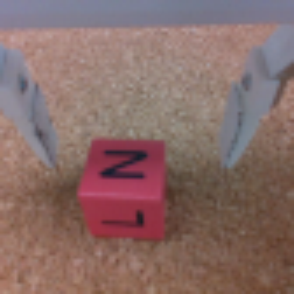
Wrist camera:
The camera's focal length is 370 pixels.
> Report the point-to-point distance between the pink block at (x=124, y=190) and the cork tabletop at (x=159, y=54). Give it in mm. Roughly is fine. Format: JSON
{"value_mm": 153}
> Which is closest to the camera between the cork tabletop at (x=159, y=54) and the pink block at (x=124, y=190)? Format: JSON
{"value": "pink block"}
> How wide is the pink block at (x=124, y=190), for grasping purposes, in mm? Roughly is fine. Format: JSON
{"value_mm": 33}
